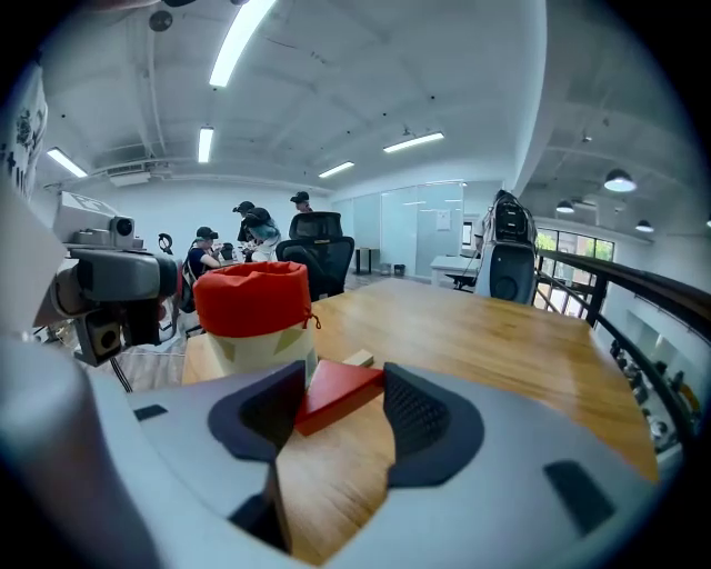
<question>From this vantage point, how far off is the spot at [402, 149]? Roughly is fine.</question>
<answer>3.4 m</answer>
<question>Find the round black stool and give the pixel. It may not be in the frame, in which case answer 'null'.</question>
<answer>null</answer>
